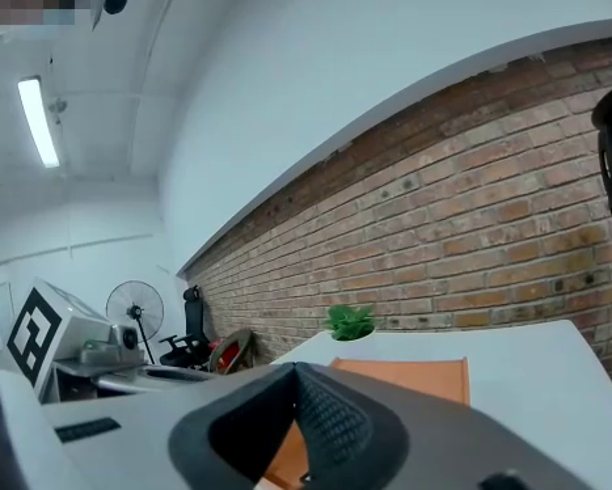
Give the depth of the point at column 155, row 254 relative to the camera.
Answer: 102.5 in.
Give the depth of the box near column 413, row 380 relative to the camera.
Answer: 9.6 in.
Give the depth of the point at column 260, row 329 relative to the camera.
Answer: 54.8 in.
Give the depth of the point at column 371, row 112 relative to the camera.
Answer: 22.4 in.
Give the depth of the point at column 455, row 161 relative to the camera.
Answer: 20.7 in.
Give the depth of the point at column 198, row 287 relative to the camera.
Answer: 92.5 in.
